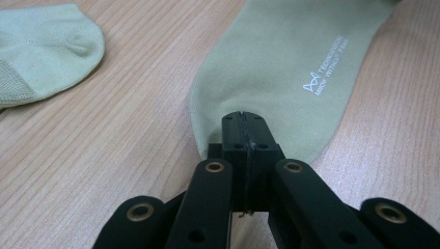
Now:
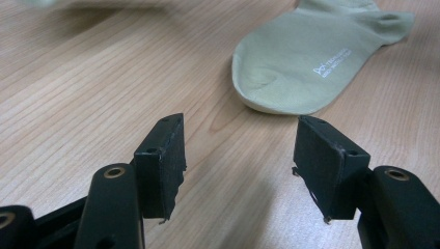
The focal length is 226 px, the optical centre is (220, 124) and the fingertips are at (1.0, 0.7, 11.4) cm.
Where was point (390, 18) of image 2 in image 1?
out of view
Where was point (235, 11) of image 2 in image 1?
[192, 16]
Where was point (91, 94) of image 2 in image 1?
[10, 168]
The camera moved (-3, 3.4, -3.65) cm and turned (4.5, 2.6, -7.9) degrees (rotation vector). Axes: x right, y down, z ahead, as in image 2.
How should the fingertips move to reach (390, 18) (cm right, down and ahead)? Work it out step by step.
Match in image 1: out of view, so can't triangulate
Estimated depth ≈ 20.2 cm
Right of the camera ≈ 15.4 cm
Down from the camera ≈ -9.6 cm
Offset = (right, down, depth) - fingertips = (15.4, -9.6, 20.2) - (1.0, 0.7, 11.4) = (14.4, -10.3, 8.8) cm
Between the fingers? no
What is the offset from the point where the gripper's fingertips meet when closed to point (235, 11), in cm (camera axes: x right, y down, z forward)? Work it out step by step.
Match in image 1: (192, 16)
Lens distortion: small
Corrected for the turn = (192, 16) rotated by (-4.5, -2.6, 7.9) degrees = (196, 33)
Parallax in x = 196 - 235 = -39 px
Pixels from centre = 196 - 220 = -24 px
Depth = (focal length * move right - pixels from centre * move ahead) / parallax = (226 * (-3) - (-24) * (-3.65)) / (-39) = (-678 - 87.6) / (-39) = -765.6 / (-39) = 19.6 cm
Right of the camera = (x - centre x) * depth / focal length = (235 - 220) * 19.6 / 226 = 1.3 cm
Down from the camera = (y - centre y) * depth / focal length = (11 - 124) * 19.6 / 226 = -9.8 cm
Offset = (right, down, depth) - fingertips = (1.3, -9.8, 19.6) - (1.0, 0.7, 11.4) = (0.3, -10.5, 8.2) cm
Between the fingers? no
